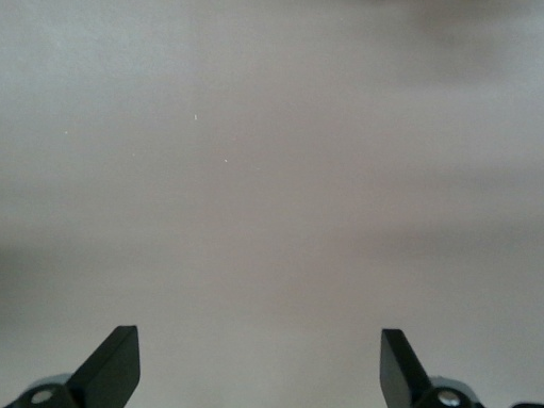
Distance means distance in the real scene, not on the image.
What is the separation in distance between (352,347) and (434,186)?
0.268 m

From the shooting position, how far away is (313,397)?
648 millimetres

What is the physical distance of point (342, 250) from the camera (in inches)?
22.61

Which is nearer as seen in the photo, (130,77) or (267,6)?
(267,6)

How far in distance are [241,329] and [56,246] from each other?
0.289m

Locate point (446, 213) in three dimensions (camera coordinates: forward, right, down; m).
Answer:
(0.549, 0.238, 0.013)

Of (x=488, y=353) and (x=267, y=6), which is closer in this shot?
(x=267, y=6)

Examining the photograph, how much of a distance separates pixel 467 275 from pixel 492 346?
0.126m

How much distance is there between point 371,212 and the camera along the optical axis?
21.87 inches

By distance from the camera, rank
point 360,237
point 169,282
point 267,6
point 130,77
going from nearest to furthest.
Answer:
point 267,6, point 130,77, point 360,237, point 169,282

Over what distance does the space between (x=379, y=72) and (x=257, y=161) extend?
19.2cm

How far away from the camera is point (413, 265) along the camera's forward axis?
0.574 m

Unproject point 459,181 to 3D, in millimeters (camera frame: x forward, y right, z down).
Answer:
(536, 250, -30)

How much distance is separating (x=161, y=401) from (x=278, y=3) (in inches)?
23.96

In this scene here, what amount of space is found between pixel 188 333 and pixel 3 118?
0.390 m

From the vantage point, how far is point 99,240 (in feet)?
1.944

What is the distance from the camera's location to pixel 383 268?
0.578m

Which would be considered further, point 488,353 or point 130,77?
point 488,353

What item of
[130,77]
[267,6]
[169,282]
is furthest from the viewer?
[169,282]

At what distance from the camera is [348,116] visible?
521mm

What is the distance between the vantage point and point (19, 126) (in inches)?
21.71

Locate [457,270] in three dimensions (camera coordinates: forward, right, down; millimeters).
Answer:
(572, 262, 93)

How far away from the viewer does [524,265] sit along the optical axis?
0.564 m
